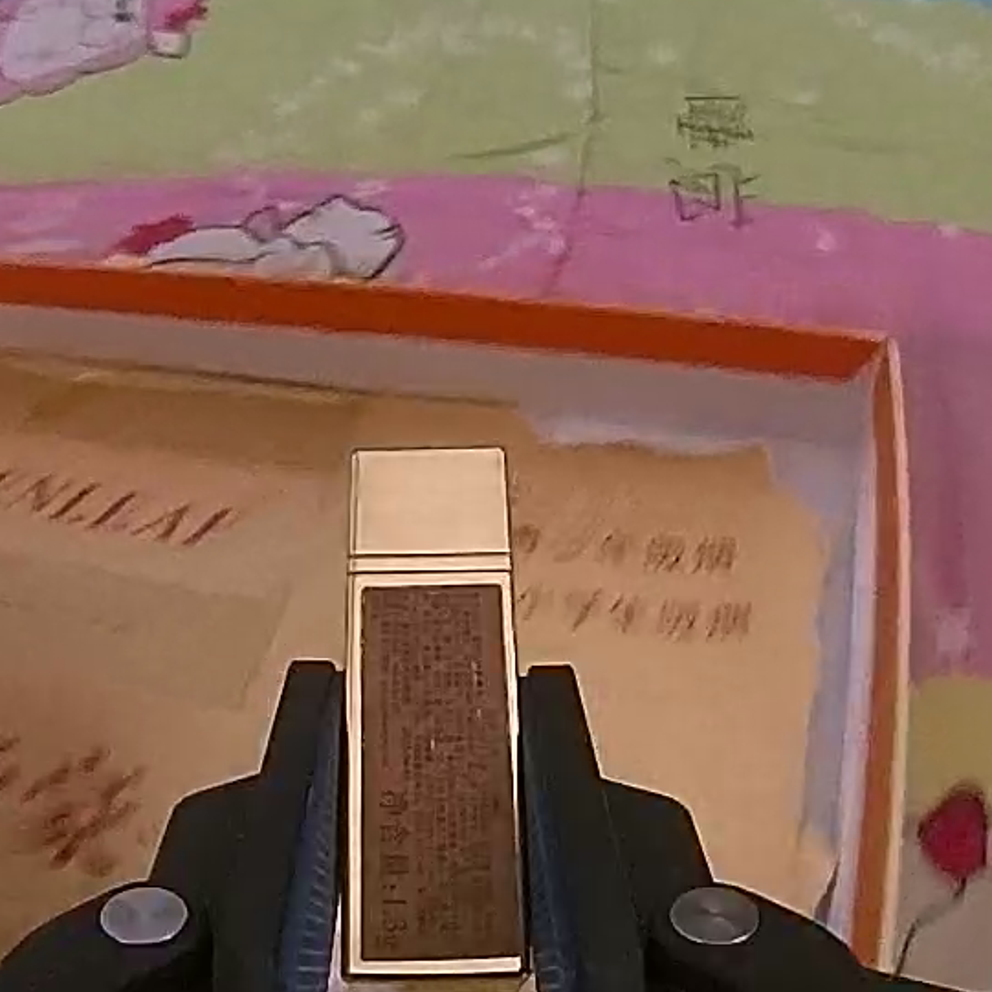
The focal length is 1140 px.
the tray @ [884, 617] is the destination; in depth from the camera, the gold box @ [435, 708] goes farther
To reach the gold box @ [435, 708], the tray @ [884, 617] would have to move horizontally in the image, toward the left.
